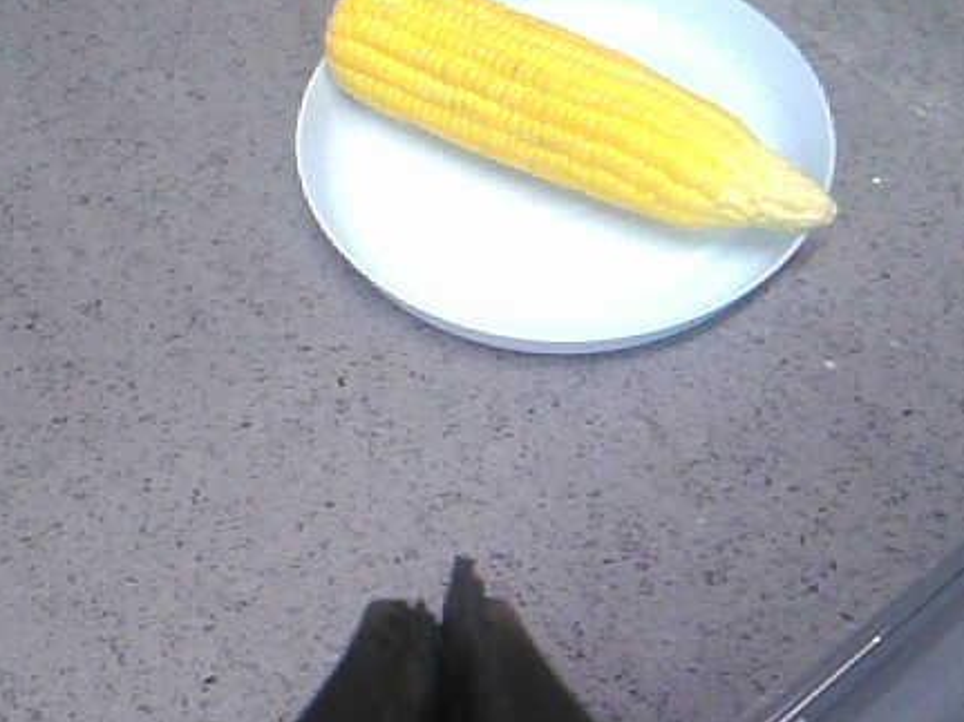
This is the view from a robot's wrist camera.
Let me know the length of the corn.
0.179 meters.
To grasp the corn, what opening width is needed?
0.045 meters.
Find the depth of the plate.
0.371 meters.
